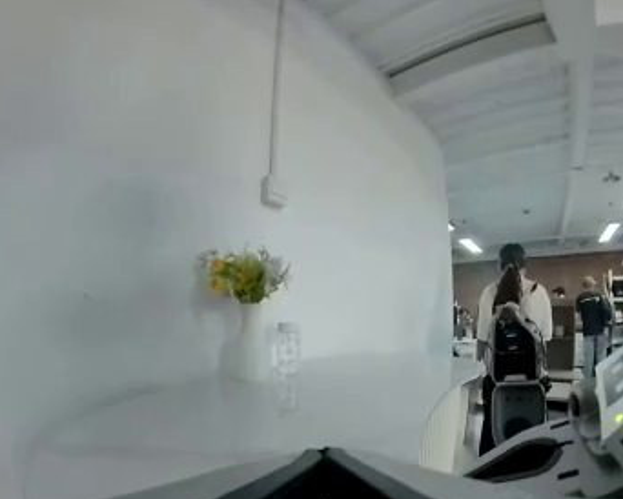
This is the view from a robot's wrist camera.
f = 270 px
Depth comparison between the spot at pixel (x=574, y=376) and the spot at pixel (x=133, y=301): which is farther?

spot at pixel (x=574, y=376)

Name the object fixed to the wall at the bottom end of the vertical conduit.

a white electrical box

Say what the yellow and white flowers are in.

a white vase

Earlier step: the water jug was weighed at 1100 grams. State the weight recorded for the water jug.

1100 grams

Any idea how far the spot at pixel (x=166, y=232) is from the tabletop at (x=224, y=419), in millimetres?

501

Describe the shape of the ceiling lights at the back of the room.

long and straight

